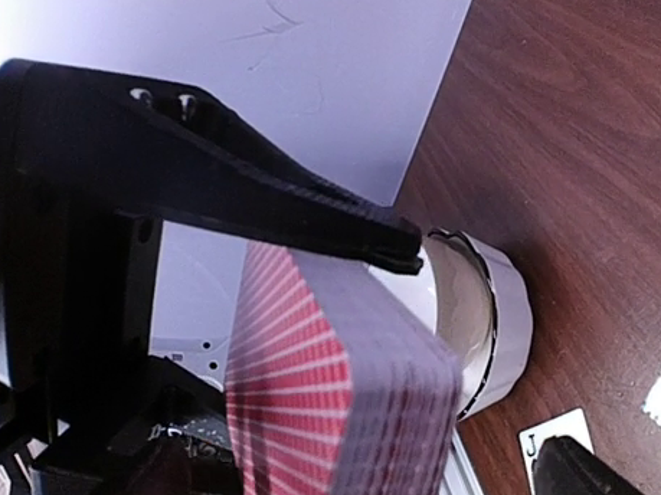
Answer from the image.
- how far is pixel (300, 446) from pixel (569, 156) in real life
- 27.8 cm
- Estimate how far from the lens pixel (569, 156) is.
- 28.0 cm
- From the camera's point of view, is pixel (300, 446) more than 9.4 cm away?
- no
